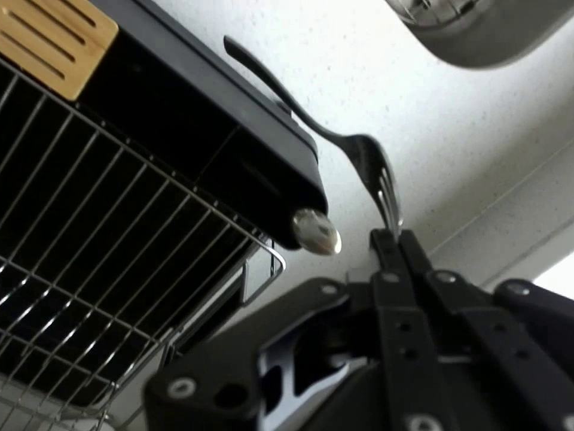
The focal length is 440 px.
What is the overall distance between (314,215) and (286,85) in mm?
203

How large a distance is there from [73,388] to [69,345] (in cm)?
7.9

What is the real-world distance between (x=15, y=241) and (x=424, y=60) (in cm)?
47.8

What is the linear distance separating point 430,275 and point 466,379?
0.147 feet

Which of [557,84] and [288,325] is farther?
[557,84]

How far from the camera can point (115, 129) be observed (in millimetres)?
316

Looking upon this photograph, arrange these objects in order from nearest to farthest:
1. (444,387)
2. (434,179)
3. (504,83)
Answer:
1. (444,387)
2. (504,83)
3. (434,179)

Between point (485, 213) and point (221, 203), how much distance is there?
0.380 metres

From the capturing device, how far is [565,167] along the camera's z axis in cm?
50.7

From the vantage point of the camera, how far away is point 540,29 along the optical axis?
496 mm

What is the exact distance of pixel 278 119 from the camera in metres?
0.415

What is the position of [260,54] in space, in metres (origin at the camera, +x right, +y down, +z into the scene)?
(-0.028, -0.172, 0.473)

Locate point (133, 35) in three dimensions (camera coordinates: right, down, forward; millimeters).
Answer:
(-99, -117, 292)

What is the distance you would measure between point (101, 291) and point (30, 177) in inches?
5.75

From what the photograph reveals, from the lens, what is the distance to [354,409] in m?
0.082

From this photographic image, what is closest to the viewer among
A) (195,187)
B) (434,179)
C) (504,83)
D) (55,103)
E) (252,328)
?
(252,328)

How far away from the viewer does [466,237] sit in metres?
0.562

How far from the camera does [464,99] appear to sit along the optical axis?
500 millimetres

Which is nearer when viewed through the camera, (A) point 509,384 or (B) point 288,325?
(A) point 509,384

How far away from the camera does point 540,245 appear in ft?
1.545

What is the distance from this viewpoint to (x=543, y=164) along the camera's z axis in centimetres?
53.7

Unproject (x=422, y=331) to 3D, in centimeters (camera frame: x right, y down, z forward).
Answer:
(3.0, 2.6, 9.5)

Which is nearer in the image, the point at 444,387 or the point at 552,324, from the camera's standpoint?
the point at 444,387
